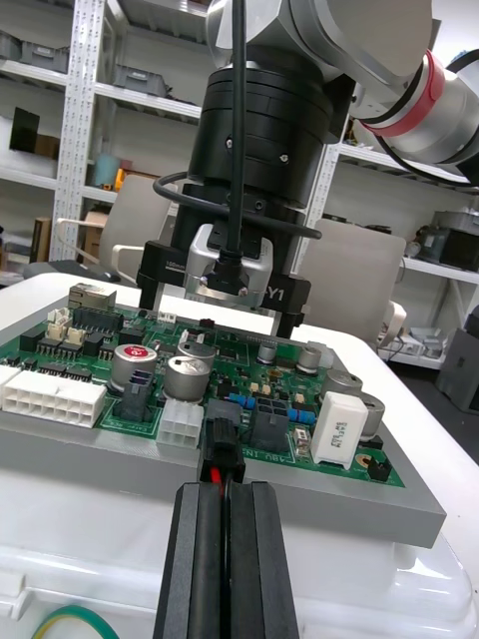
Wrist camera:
Which way should the camera pan to bring the small white connector seen at column 339, row 424 to the middle of the frame: right or left?

right

Seen through the front of a slide of this image, which side holds the small white connector seen at column 339, row 424, right or left?

right

